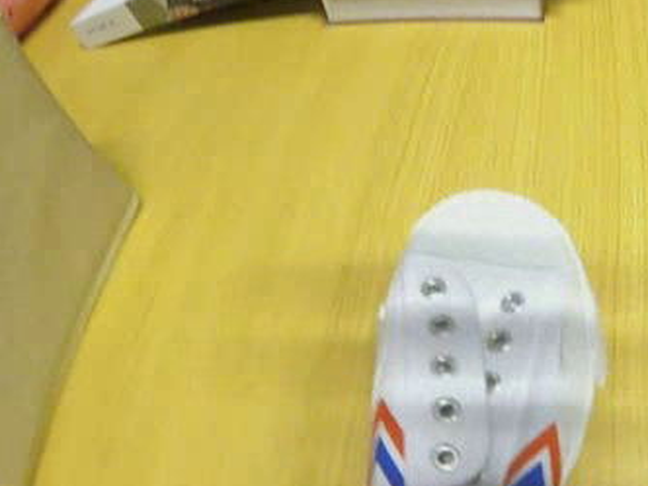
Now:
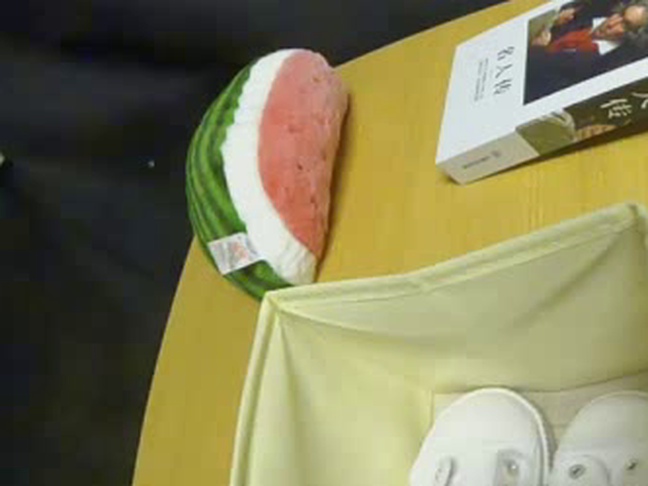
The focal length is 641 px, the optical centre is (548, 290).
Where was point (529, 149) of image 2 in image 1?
[135, 23]
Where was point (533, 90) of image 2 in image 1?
out of view
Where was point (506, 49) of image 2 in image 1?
out of view
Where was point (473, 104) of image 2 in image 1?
out of view
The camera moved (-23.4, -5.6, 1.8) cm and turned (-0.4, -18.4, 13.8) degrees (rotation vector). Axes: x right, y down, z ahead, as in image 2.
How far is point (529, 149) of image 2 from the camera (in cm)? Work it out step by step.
Match in image 1: (135, 23)
Lens distortion: too large to triangulate
Estimated depth ≈ 48.5 cm
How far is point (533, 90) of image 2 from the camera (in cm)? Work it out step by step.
Match in image 1: out of view, so can't triangulate
Estimated depth ≈ 47.3 cm
